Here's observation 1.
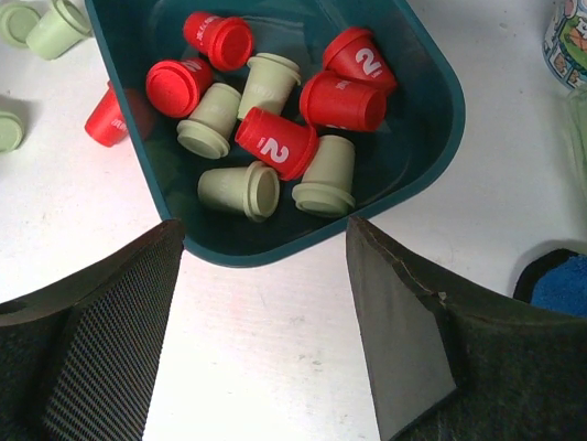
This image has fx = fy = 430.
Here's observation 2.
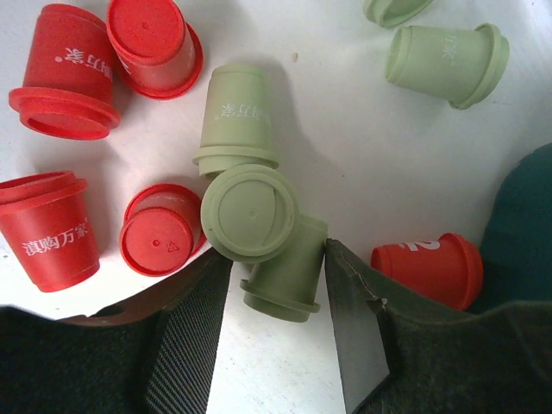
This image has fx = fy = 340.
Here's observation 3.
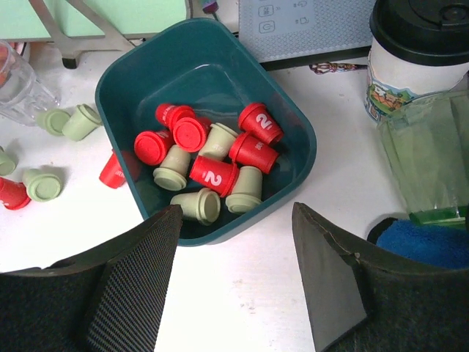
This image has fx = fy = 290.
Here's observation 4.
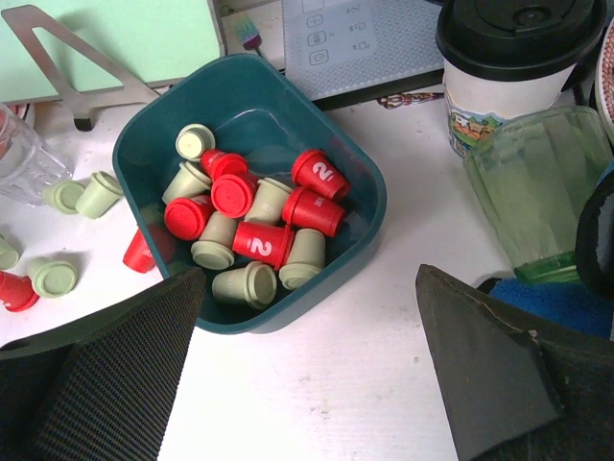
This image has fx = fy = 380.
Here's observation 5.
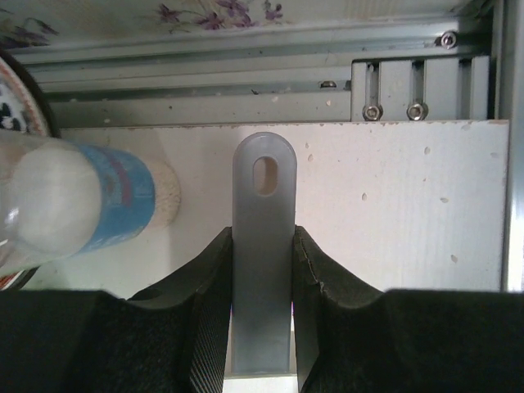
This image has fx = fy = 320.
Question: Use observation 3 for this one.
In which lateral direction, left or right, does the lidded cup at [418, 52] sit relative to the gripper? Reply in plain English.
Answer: Right, that's it.

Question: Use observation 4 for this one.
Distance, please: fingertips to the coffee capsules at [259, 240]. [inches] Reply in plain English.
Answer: 5.5 inches away.

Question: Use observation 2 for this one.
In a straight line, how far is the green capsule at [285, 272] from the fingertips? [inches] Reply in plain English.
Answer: Roughly 0.8 inches.

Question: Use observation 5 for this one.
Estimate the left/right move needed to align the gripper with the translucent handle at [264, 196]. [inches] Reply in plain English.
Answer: Roughly 0.2 inches to the right.

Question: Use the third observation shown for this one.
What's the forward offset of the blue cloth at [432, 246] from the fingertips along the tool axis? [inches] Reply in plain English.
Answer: The blue cloth at [432, 246] is 1.0 inches ahead.

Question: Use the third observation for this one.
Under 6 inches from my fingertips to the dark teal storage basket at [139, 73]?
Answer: no

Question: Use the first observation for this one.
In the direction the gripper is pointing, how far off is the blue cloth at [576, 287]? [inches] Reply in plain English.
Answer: 0.7 inches in the pointing direction.

